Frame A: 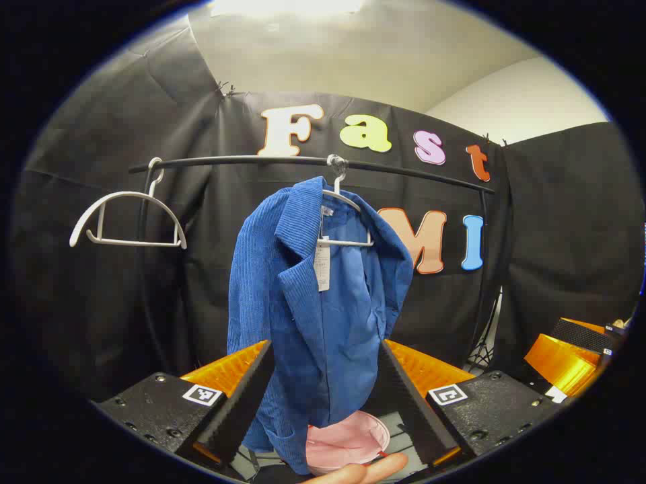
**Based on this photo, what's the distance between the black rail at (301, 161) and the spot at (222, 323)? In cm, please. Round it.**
approx 65 cm

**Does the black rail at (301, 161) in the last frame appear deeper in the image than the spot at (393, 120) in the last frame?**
No.

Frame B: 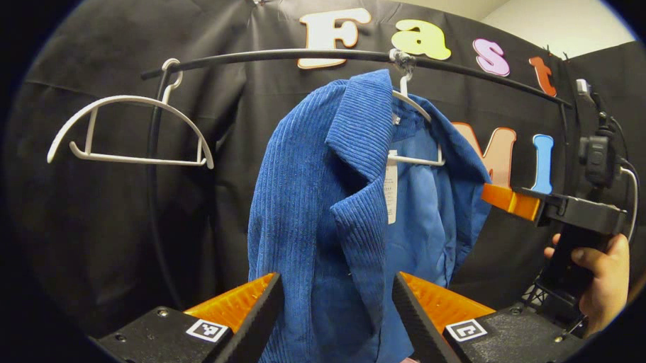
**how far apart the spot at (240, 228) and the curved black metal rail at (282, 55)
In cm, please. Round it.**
approx 56 cm

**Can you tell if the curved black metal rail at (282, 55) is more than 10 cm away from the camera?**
Yes.

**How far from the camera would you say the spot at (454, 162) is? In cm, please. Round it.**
32 cm, roughly.

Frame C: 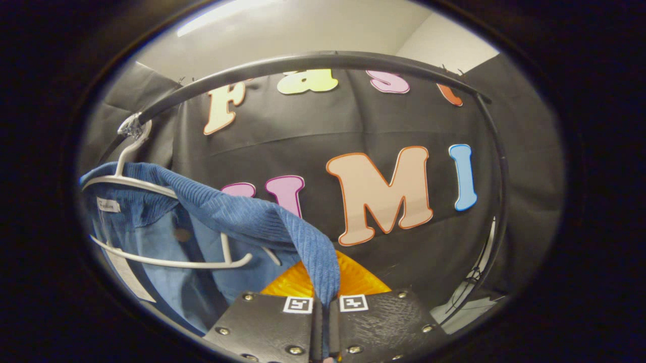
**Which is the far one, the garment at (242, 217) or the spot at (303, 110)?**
Farther: the spot at (303, 110)

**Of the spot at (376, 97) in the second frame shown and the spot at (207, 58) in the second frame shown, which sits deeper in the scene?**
The spot at (207, 58) in the second frame shown, by depth.

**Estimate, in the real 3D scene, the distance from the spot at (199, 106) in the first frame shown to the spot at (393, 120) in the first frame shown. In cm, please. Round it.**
Roughly 84 cm in a straight line.

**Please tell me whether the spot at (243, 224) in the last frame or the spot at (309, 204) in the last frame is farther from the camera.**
Looks like the spot at (309, 204) in the last frame.

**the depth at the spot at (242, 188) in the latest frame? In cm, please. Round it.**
46 cm from the camera.

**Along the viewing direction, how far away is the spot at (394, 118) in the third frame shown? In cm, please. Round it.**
48 cm from the camera.

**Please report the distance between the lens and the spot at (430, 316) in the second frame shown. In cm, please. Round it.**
About 8 cm.

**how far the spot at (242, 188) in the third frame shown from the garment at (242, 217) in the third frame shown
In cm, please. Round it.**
Best guess: 37 cm.

